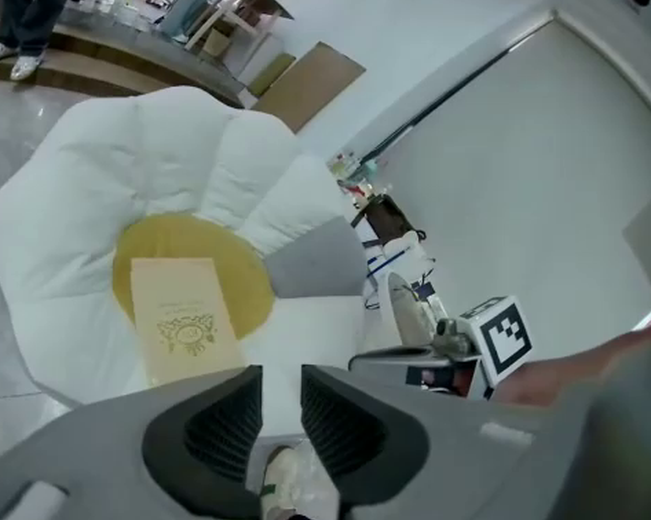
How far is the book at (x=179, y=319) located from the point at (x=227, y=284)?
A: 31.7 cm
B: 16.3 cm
B
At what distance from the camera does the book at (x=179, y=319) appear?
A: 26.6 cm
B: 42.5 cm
A
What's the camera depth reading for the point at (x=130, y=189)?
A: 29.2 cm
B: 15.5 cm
A
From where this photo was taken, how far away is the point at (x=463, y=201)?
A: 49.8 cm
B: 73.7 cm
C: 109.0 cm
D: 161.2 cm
C
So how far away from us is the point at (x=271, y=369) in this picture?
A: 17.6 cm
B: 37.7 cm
B
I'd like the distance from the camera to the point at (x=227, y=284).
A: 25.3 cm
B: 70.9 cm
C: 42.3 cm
C
